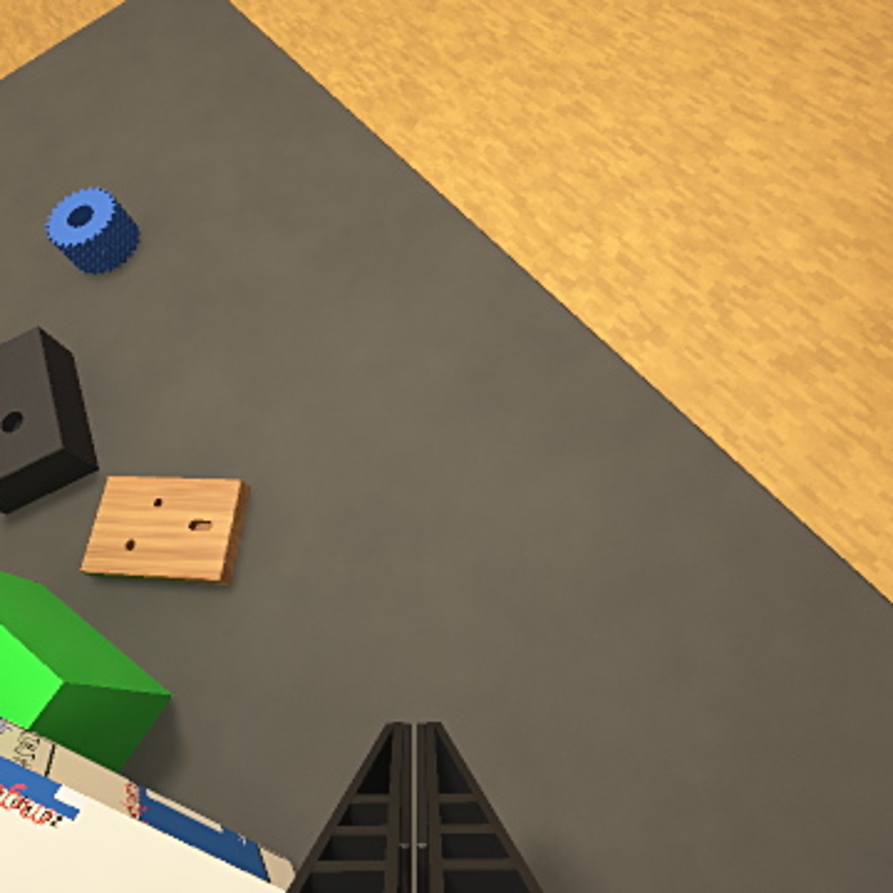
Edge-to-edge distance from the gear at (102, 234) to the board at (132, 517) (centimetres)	12.3
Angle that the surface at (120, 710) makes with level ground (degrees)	90
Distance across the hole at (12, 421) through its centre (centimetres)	1.0
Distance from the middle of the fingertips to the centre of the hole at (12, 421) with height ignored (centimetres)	22.8
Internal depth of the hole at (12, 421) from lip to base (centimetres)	0.7
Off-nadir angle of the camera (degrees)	25
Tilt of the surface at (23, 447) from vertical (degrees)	90
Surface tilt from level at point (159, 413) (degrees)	0
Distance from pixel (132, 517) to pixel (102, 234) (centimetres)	14.9
